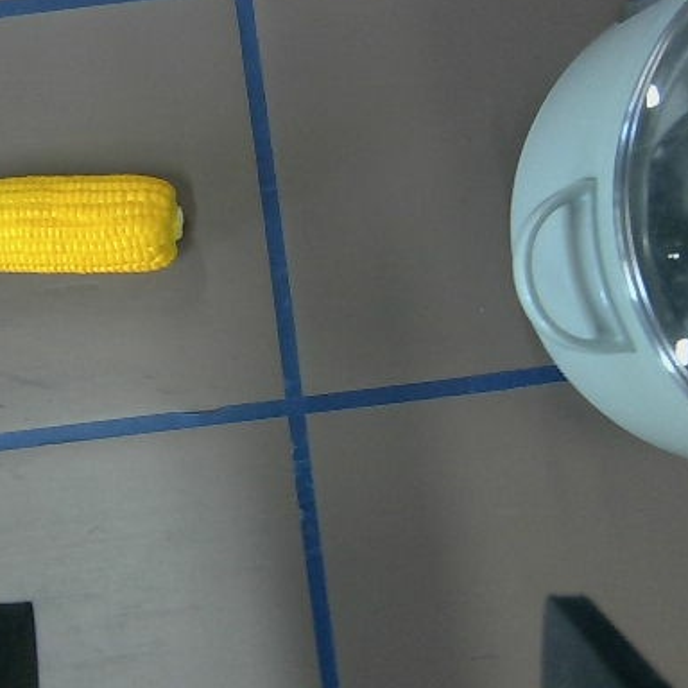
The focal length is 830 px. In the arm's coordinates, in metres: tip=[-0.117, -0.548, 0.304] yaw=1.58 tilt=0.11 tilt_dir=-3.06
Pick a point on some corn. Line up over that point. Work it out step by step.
Corn: at (111, 223)
Going straight down, the gripper lands at: (246, 426)
Gap right in the picture ~ -0.067 m
Gap up in the picture ~ 0.108 m
Picture right, in the arm's axes = (cos(yaw), sin(yaw)) = (cos(1.58), sin(1.58)) = (-0.009, 1.000)
Picture up, in the arm's axes = (-sin(yaw), cos(yaw)) = (-1.000, -0.009)
Move = gap right * picture right + gap up * picture up = -0.067 * (-0.009, 1.000) + 0.108 * (-1.000, -0.009) = (-0.107, -0.068) m
Target = tip + move = (-0.117, -0.548) + (-0.107, -0.068) = (-0.224, -0.616) m
Length of the move = sqrt((-0.107)**2 + (-0.068)**2) = 0.127 m
Already lined up (within 0.02 m)? 0.127 >= 0.02, so no
